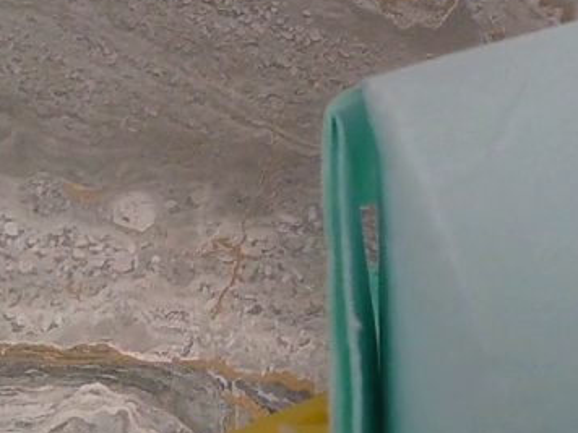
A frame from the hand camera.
distance from camera to the surface at x=91, y=70? Use cm. No need to be exact. Answer in JSON. -> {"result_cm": 17}
Is the surface at x=23, y=425 out past 10cm from the camera? Answer in JSON. -> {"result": true}
I'd like to know the distance between the surface at x=257, y=411 and the surface at x=322, y=235. Use cm. No need to be exact. Answer in JSON. -> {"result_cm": 5}
I want to know how far the surface at x=181, y=8 is from the camera. Use cm. No need to be exact. Answer in JSON. -> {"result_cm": 17}
Taking depth into account, what's the distance between the surface at x=23, y=425 and the surface at x=62, y=190? Use cm. No need to be exact. Answer in JSON. -> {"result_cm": 6}
